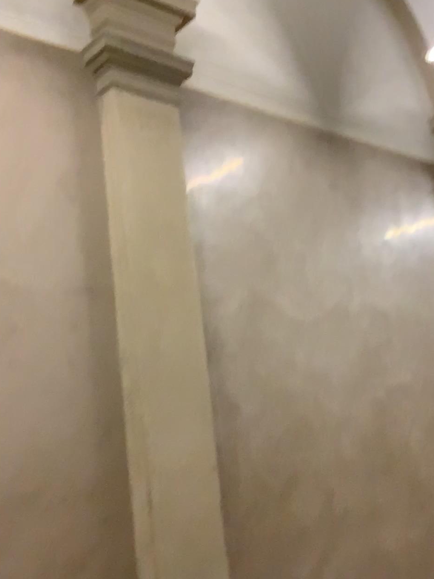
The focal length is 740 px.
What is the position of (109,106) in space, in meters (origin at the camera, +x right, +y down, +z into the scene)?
(-0.70, -1.19, 4.79)

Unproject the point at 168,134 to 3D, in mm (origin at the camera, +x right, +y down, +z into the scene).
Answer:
(-321, -1032, 4900)

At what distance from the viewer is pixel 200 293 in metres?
4.83

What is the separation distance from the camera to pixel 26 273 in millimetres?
4228

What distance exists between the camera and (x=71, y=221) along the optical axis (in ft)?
14.9

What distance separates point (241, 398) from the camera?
5002 millimetres

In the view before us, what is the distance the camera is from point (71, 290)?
4421mm

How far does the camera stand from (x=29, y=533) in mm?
3880

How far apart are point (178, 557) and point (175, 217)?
2.07m

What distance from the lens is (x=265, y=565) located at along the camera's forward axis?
488 cm

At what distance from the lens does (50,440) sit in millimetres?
4091

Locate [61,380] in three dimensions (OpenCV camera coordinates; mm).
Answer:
(-884, 518, 4225)

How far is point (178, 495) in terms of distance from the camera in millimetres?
4353
